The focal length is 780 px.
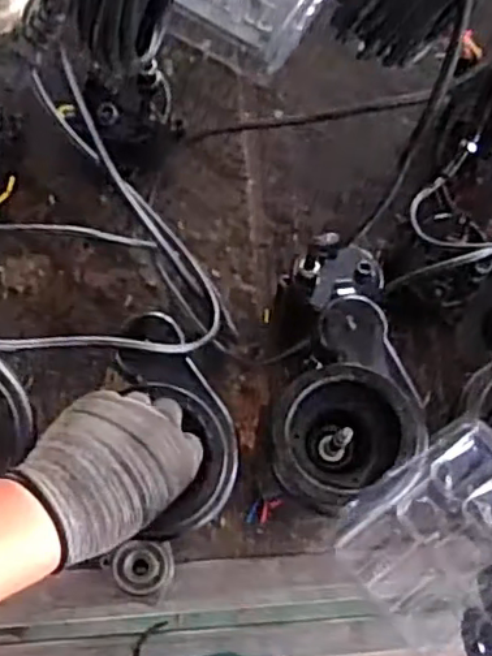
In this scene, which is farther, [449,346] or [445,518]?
[449,346]

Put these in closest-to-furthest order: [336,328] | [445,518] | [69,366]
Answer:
[445,518], [336,328], [69,366]

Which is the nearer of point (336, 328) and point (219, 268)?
point (336, 328)

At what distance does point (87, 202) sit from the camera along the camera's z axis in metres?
0.838

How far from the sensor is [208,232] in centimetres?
85.0

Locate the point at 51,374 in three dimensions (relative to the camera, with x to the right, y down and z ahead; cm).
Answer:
(-19.6, 4.8, 78.2)

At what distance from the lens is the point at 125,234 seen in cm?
83.2

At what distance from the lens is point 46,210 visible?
0.837 m

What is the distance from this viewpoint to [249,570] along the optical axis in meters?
0.734

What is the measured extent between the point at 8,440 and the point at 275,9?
576 mm

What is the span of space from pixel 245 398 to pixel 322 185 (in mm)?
241

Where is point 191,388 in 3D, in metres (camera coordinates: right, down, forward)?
(-0.042, 0.048, 0.597)

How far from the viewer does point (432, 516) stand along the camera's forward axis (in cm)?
49.7

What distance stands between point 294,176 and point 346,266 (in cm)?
13.2

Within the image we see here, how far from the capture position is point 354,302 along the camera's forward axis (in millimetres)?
631

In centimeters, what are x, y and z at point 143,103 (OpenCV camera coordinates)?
(-10.1, -21.0, 81.7)

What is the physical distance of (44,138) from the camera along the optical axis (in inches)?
32.91

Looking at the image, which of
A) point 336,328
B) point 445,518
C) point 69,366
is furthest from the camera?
point 69,366

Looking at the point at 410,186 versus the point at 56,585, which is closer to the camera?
the point at 56,585

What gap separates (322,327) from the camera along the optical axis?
2.057 ft

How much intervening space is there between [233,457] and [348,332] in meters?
0.134

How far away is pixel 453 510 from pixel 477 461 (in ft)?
0.121

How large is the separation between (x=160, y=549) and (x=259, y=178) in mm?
398
